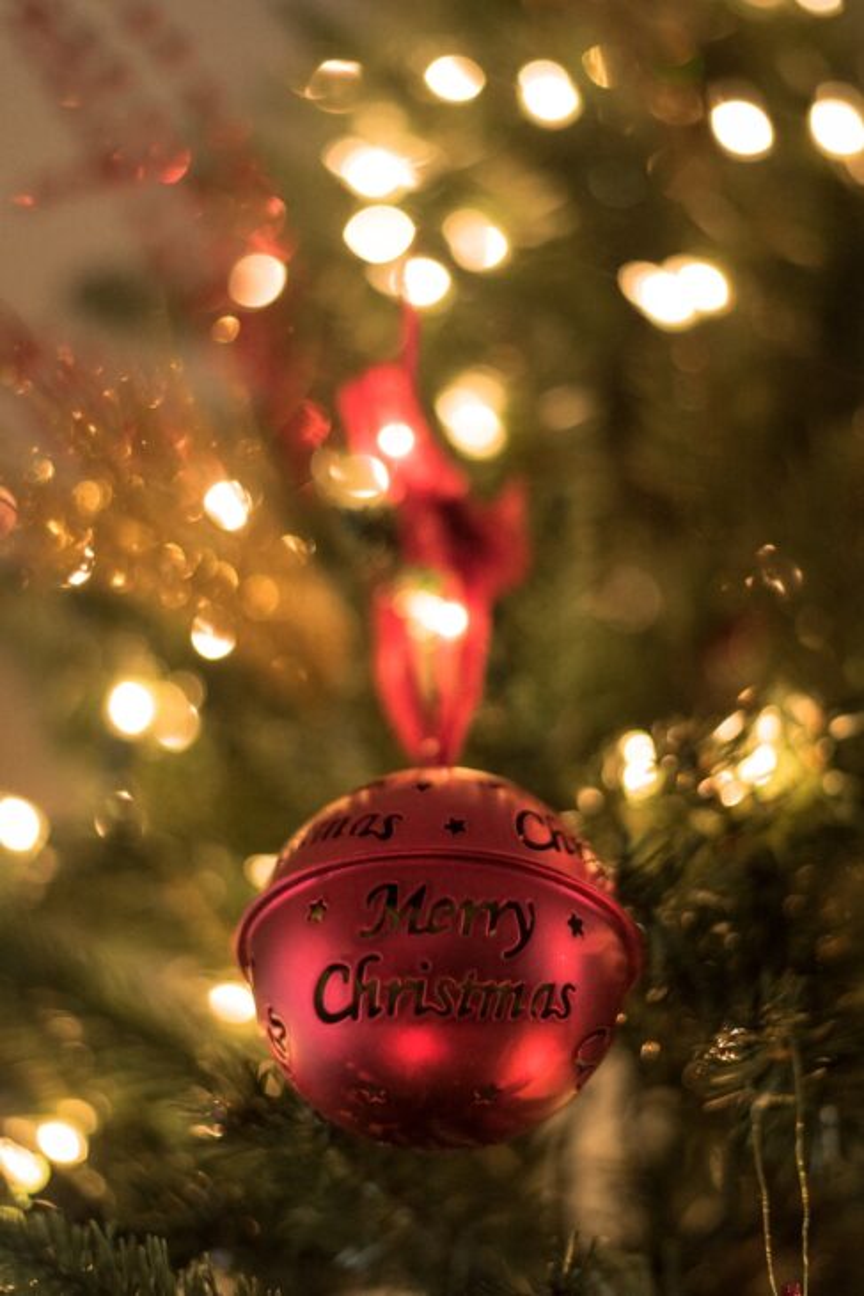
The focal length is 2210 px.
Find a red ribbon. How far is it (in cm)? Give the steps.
Location: (432, 567)
Edge pixels: (407, 315), (453, 762)
Size in the image = sqrt((453 - 407)**2 + (762 - 315)**2) = 449 px
True size ~ 8.7 cm
Depth = focal length * true size / size in the image = 2210 * 8.7 / 449 = 42.8 cm
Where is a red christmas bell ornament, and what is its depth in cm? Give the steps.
Location: (437, 961)
Edge pixels: (242, 929), (628, 986)
Size in the image = sqrt((628 - 242)**2 + (986 - 929)**2) = 390 px
True size ~ 6.3 cm
Depth = focal length * true size / size in the image = 2210 * 6.3 / 390 = 35.7 cm
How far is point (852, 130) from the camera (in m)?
0.488
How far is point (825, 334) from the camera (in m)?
0.497
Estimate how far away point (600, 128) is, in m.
0.531
